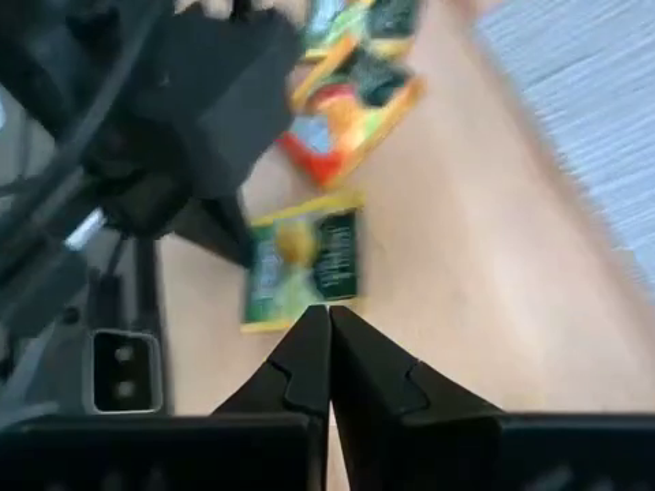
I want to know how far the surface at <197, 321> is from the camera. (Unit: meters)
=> ~0.255m.
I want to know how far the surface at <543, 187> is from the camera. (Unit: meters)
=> ~0.200m.
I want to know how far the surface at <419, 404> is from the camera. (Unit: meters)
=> ~0.061m.
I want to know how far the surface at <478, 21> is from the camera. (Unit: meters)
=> ~0.237m.
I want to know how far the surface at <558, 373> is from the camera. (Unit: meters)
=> ~0.177m.
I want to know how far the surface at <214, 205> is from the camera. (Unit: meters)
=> ~0.213m.
